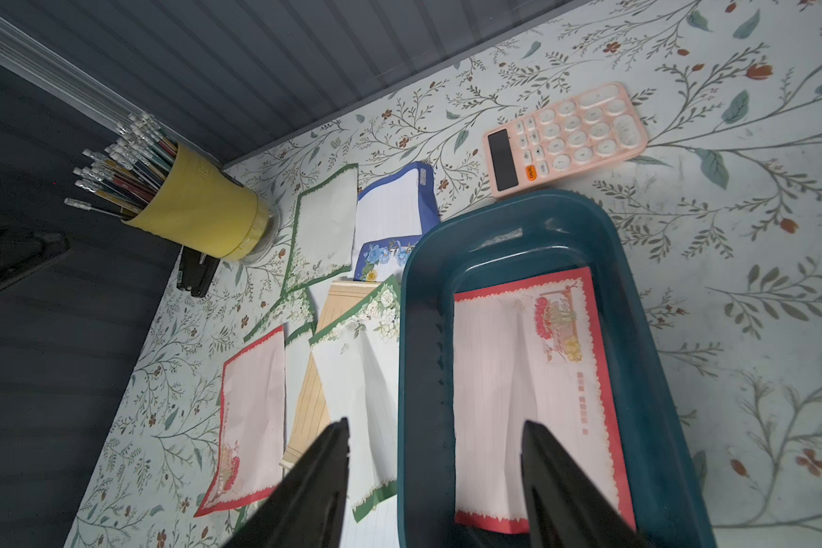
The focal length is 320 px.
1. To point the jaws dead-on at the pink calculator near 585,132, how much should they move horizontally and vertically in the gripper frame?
right: 0.138 m, up: 0.055 m
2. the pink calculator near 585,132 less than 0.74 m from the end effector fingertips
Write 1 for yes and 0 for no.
1
